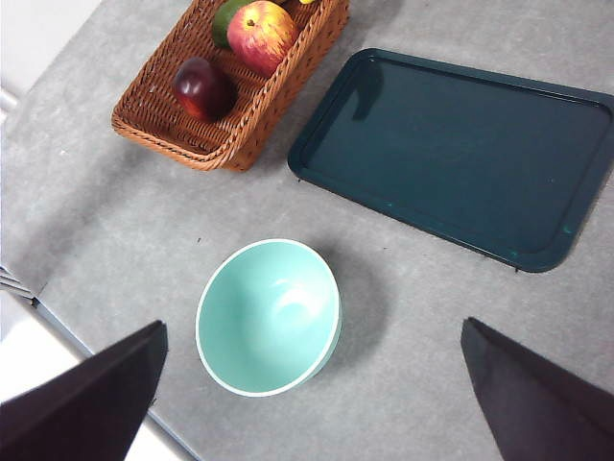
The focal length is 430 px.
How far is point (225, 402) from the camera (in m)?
0.369
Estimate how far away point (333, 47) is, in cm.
49.6
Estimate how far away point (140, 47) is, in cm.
64.5
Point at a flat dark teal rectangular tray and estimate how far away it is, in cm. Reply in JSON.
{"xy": [460, 155], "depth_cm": 37.9}
